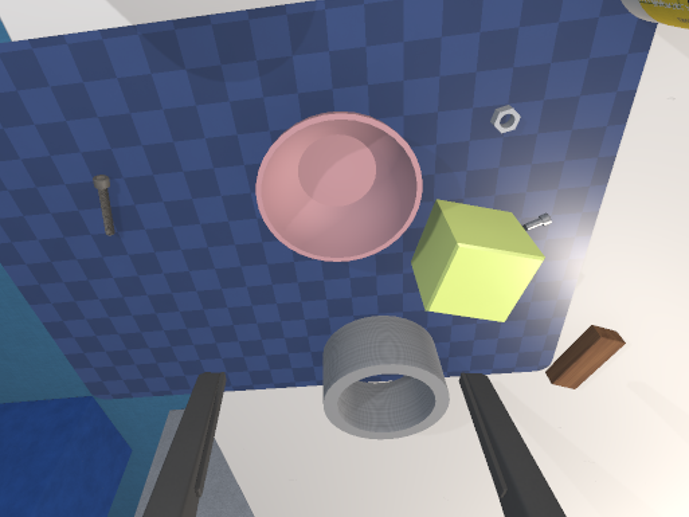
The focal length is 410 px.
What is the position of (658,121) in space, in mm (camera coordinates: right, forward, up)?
(184, 252, 81)

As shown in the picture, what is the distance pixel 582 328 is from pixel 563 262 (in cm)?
7.9

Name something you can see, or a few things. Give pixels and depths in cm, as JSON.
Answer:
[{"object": "cube", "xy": [473, 261], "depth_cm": 24.0}, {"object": "block", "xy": [584, 356], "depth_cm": 35.7}, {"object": "bolt", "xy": [535, 223], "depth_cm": 28.3}, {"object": "nut", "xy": [509, 122], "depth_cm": 24.3}, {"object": "bowl", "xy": [339, 187], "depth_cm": 26.1}]

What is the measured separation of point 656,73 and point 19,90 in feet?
1.17

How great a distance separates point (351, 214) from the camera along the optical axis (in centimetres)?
26.9

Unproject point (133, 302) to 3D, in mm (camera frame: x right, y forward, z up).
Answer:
(-167, 317, -35)

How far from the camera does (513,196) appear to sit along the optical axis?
277 mm

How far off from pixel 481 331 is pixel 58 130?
0.34 meters

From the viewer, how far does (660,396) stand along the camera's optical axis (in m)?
0.42

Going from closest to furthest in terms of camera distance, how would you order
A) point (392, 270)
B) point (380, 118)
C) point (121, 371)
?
point (380, 118) → point (392, 270) → point (121, 371)

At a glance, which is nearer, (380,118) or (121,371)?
(380,118)

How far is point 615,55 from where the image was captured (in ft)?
0.74

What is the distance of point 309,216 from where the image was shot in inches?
10.42

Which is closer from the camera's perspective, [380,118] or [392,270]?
[380,118]

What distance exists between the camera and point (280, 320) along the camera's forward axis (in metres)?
0.34

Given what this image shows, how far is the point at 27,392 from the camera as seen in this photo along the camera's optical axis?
152.9cm

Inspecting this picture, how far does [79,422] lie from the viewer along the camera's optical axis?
4.815 feet

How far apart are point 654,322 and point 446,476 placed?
0.28 m
